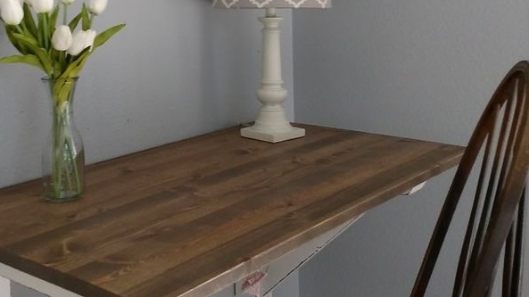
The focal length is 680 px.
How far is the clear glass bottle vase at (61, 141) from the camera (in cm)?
109.8
